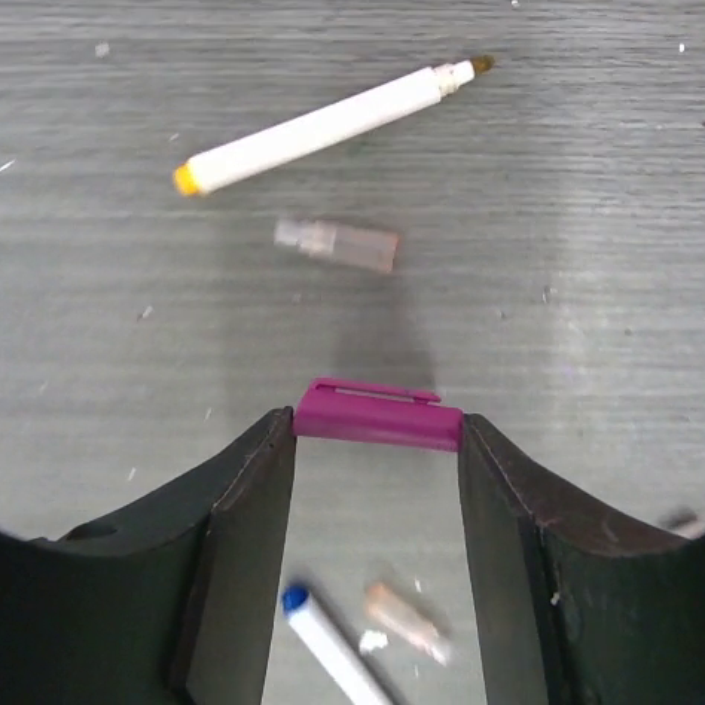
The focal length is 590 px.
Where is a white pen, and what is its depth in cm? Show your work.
Pixel: (360, 113)
Opposite edges: (175, 184), (492, 61)
Span in pixels = √((492 - 175)² + (184 - 61)²) = 340 px
Physical span ≈ 8.9 cm
Distance = focal length · physical span / span in pixels = 590 · 8.9 / 340 = 15.4 cm
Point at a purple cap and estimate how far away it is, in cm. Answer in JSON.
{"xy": [348, 411], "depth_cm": 14.2}
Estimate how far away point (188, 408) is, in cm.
17.7
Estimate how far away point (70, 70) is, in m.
0.15
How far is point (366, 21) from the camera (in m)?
0.15
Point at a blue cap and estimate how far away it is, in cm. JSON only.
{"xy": [295, 594], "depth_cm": 18.8}
